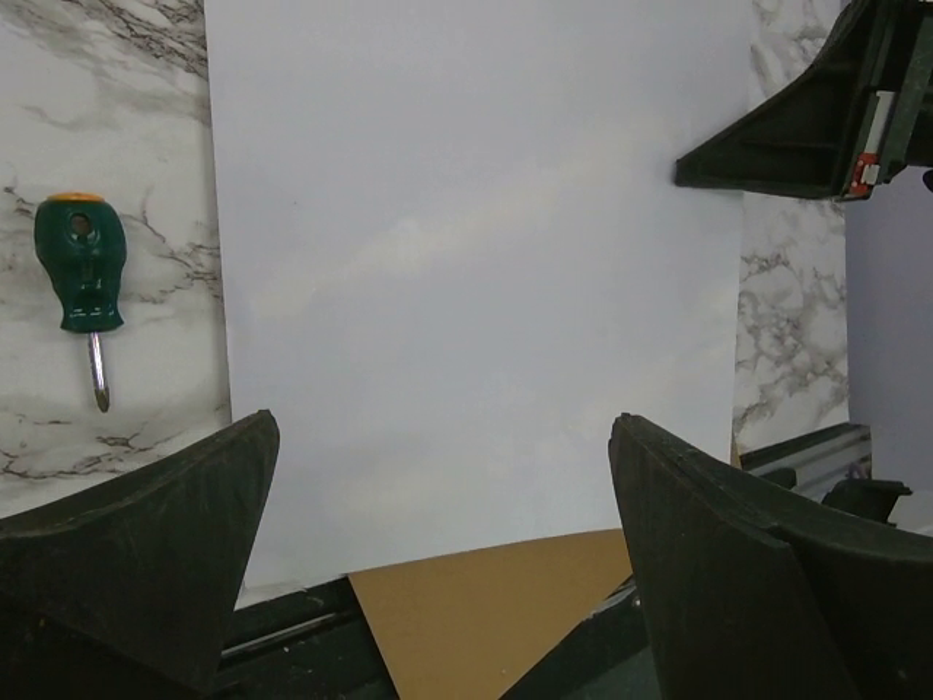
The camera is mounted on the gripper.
The forward distance from the fingertips along the approach axis to the white sheet near (471,273) is 17 cm.
The gripper's remaining advance to be level with the green-handled screwdriver near (79,229) is 12 cm.
The lateral offset of the green-handled screwdriver near (79,229) from the gripper fingertips is 16 cm to the left.
